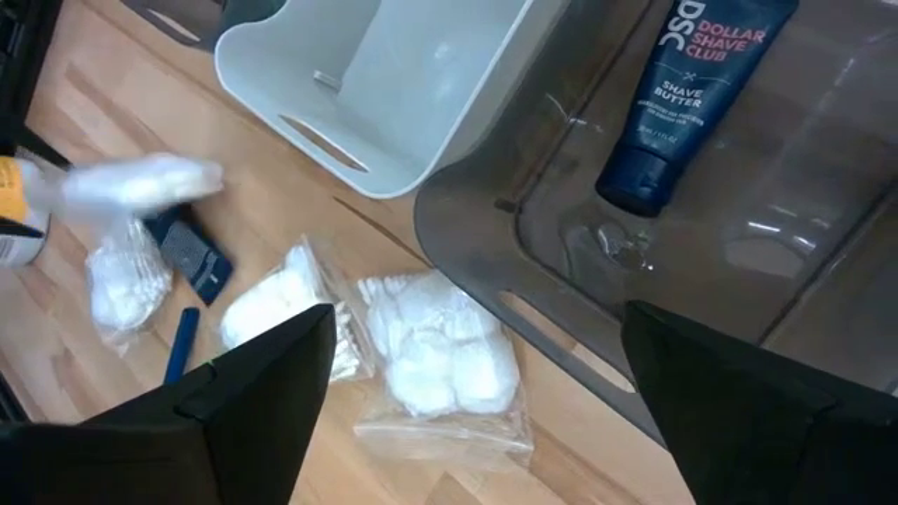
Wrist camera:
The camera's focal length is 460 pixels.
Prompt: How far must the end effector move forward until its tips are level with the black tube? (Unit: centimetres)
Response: 10

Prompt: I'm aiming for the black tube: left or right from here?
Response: right

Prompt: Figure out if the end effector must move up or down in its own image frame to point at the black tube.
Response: up

